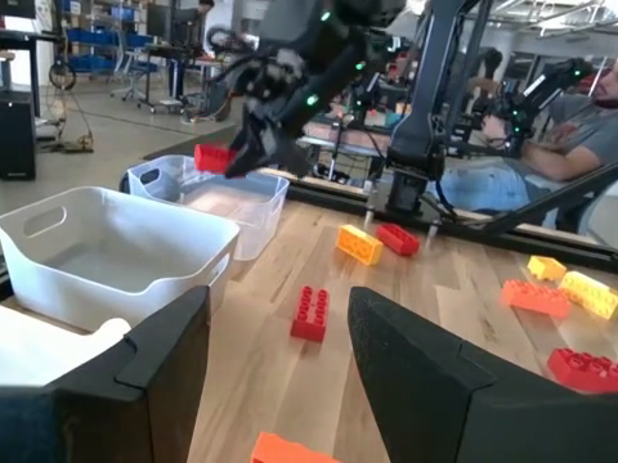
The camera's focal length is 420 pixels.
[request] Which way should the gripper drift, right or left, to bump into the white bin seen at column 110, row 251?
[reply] left
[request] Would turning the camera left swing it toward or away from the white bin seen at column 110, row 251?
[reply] toward
